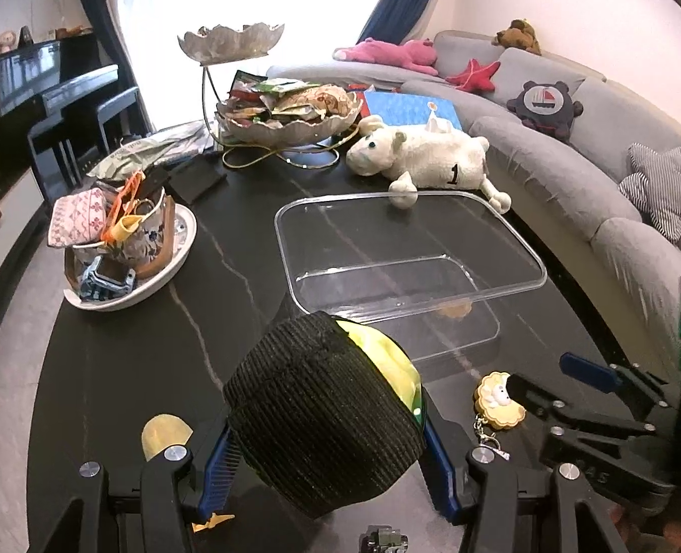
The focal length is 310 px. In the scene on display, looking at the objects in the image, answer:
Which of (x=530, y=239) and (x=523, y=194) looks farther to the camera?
(x=530, y=239)

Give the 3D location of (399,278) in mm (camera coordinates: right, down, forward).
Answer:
(68, 2, 356)

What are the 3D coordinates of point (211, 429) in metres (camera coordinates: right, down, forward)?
(-0.040, 0.047, 0.082)

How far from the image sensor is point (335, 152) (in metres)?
0.60

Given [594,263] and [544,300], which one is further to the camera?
[594,263]

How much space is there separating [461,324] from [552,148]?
1.03m

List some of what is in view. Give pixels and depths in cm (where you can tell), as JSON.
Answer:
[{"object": "round plush toy", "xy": [323, 416], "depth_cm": 6.4}, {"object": "tiered snack bowl", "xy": [287, 109], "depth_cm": 47.5}, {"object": "clear plastic bin", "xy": [519, 245]}]

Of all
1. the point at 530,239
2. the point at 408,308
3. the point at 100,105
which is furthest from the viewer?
the point at 100,105

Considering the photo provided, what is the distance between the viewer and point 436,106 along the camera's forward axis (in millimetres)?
635

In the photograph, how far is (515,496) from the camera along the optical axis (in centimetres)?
5.1

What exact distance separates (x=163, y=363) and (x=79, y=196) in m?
0.26

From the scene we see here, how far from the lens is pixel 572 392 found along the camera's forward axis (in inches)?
10.13

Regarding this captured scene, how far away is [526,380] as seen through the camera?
162 millimetres

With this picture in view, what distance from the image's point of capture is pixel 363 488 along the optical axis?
65 mm

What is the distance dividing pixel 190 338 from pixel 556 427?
1.006 feet

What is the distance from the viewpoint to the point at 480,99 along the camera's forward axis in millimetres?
1415

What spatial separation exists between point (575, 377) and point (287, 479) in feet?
0.75

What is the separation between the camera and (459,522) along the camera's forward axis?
55 mm
